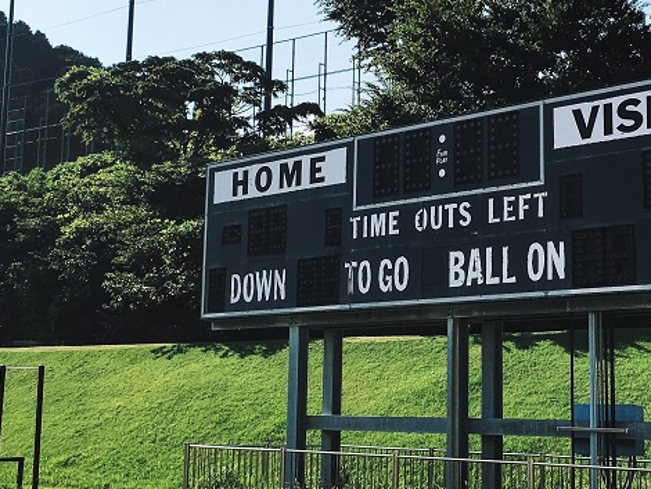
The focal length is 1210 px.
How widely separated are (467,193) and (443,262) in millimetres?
926

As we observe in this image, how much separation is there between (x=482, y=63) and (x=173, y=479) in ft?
44.3

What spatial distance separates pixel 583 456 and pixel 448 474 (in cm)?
171

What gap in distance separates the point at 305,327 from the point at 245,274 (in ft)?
3.86

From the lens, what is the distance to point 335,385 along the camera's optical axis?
18361mm

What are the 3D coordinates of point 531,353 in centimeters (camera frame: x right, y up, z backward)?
(423, -224, -2500)

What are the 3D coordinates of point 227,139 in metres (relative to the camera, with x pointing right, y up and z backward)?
(-3.77, 4.08, -46.87)

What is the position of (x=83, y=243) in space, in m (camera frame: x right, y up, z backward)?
(-8.07, 0.06, -40.79)

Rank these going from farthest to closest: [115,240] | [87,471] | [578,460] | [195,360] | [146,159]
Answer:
[146,159] > [115,240] > [195,360] > [87,471] > [578,460]

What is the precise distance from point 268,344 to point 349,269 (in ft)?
46.0

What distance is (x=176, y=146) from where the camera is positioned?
150 ft

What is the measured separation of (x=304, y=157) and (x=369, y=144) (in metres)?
1.27

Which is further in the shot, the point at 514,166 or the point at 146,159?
the point at 146,159

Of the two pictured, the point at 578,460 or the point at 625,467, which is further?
the point at 578,460

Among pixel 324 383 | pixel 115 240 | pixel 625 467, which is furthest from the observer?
pixel 115 240

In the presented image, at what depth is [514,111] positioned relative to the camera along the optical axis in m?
14.9

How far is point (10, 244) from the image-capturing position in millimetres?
44523

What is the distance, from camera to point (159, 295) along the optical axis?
3567 cm

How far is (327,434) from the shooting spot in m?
18.3

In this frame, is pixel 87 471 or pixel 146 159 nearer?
pixel 87 471

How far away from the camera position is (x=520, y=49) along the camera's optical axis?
30232mm

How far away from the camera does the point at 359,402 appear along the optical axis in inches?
985

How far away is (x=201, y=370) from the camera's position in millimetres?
29555
